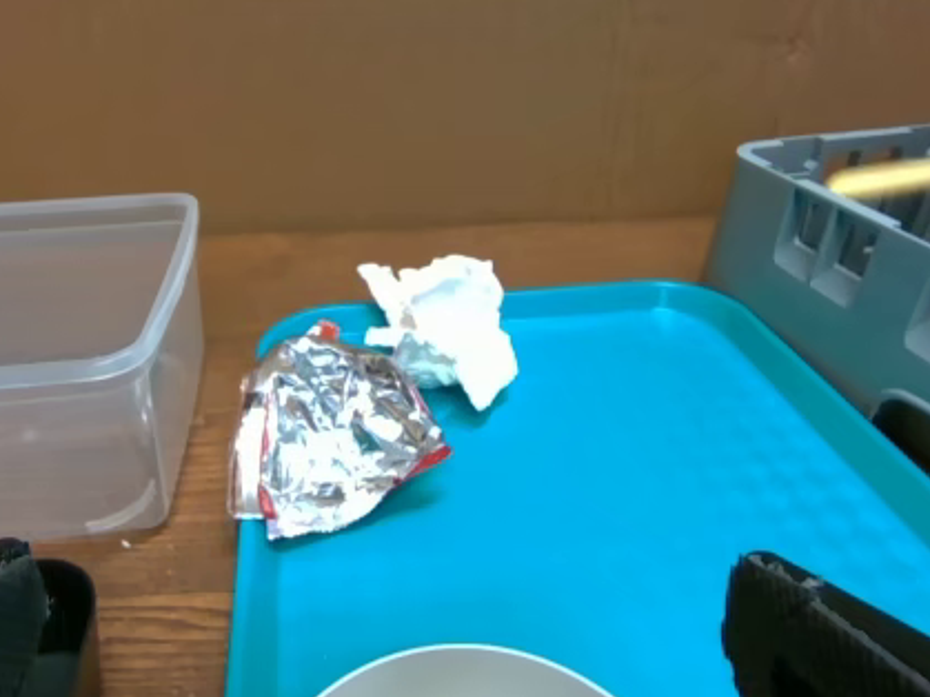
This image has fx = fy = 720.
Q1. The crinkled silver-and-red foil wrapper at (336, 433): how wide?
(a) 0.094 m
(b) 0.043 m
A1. a

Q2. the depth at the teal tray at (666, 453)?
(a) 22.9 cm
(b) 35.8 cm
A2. b

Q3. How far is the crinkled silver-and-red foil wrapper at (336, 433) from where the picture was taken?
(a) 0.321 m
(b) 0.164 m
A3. a

